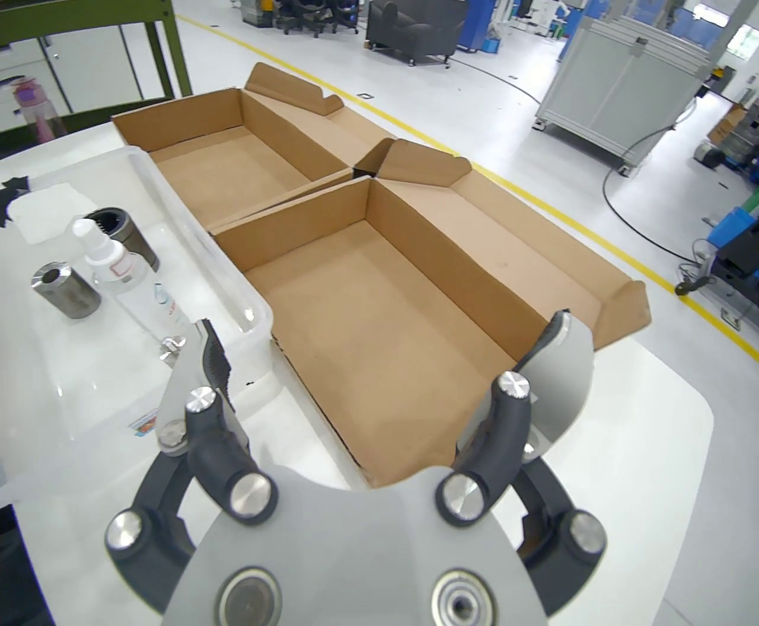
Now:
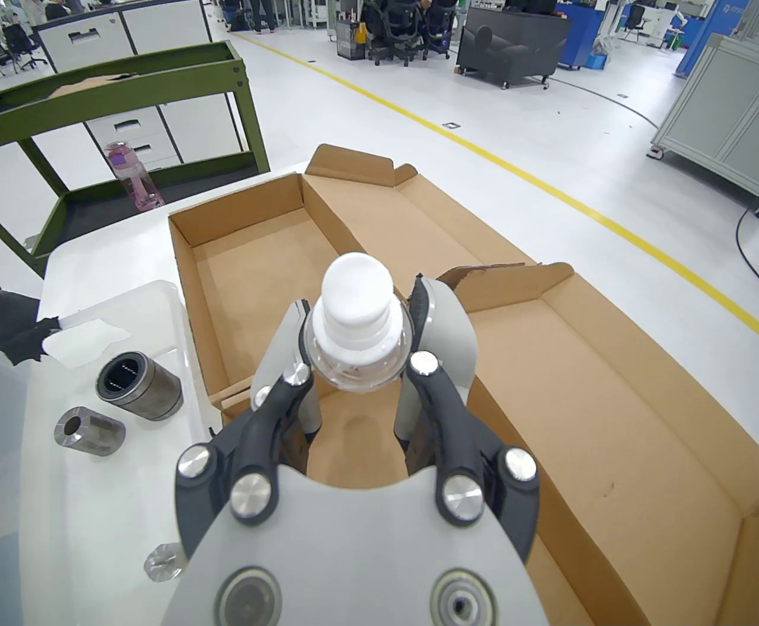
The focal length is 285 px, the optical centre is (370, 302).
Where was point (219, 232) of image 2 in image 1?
[161, 142]
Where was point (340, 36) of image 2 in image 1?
[244, 2]
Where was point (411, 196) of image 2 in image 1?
[341, 123]
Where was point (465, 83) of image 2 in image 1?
[375, 58]
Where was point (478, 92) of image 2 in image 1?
[388, 67]
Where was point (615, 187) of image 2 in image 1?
[508, 153]
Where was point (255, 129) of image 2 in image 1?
[181, 62]
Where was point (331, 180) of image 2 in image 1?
[269, 98]
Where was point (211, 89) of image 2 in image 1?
[136, 18]
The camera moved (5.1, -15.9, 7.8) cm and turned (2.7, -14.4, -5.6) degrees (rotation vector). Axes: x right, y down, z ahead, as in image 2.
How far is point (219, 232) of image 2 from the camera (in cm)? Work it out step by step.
In image 1: (161, 142)
Lens distortion: too large to triangulate
Estimated depth ≈ 46.9 cm
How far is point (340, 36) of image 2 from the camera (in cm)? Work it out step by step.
In image 1: (244, 2)
Lens distortion: too large to triangulate
Estimated depth ≈ 365.2 cm
